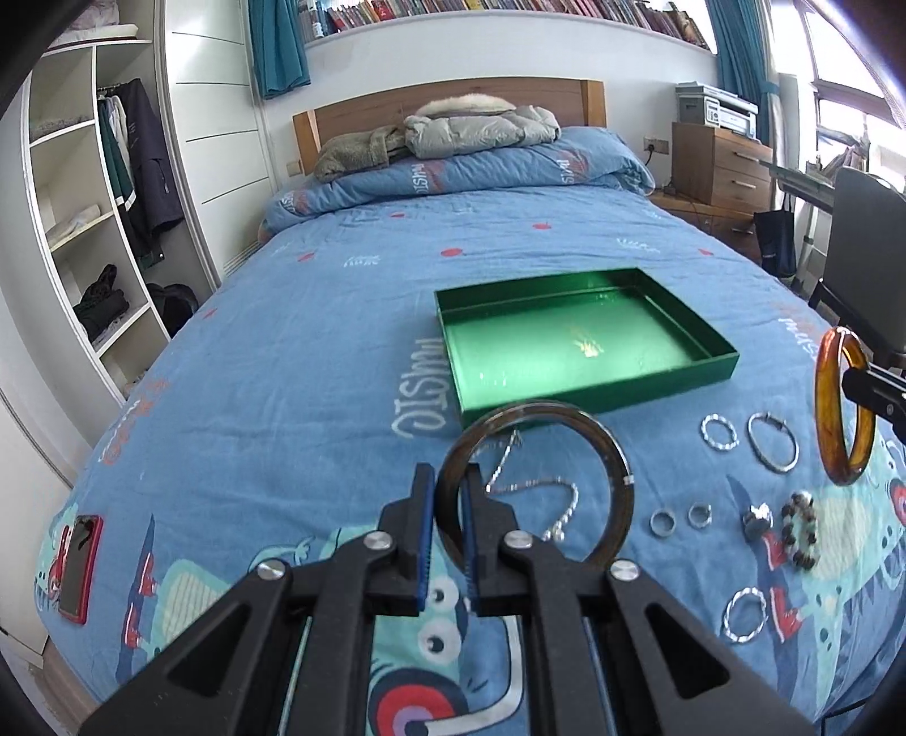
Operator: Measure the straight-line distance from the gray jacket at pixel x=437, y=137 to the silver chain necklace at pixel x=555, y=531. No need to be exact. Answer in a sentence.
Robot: The 3D distance between the gray jacket at pixel x=437, y=137 and the silver chain necklace at pixel x=555, y=531 comes to 127 cm.
